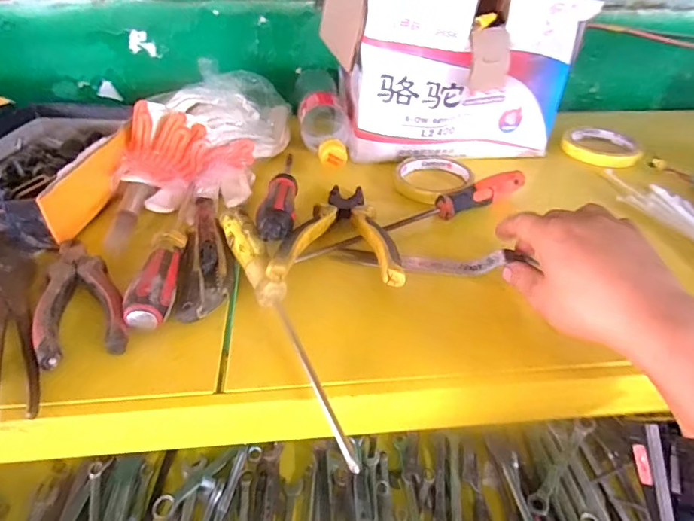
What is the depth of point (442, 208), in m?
0.446
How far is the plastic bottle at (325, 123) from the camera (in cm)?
56.9
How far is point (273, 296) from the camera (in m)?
0.330
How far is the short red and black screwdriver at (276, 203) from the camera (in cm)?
43.6
